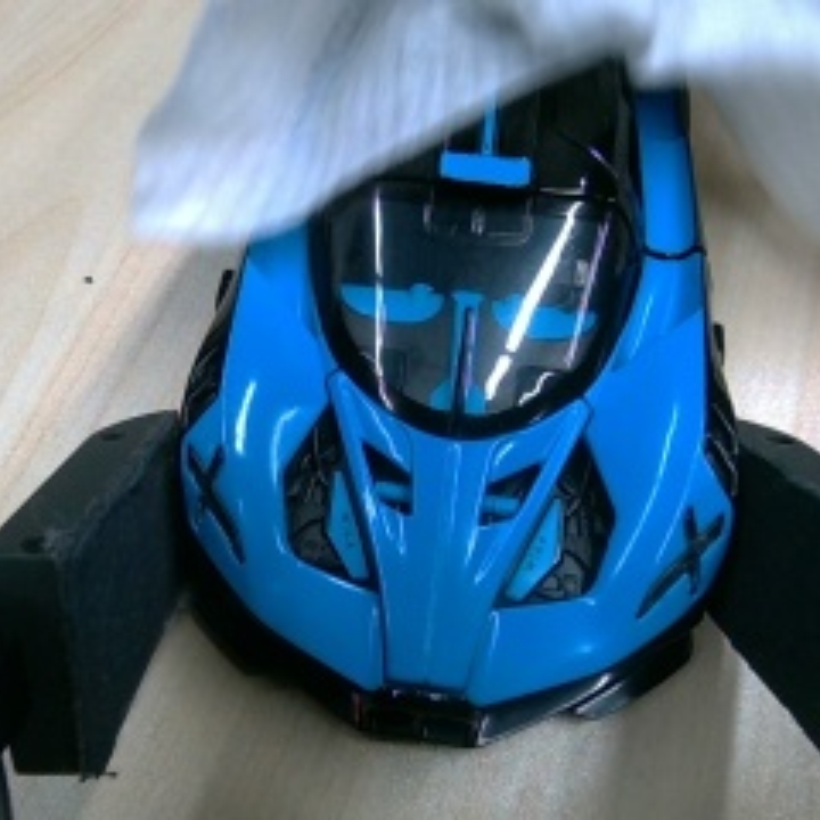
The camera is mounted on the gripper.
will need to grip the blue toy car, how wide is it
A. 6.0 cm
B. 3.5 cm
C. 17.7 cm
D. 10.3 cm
A
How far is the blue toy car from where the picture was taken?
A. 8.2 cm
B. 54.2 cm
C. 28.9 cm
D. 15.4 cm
A
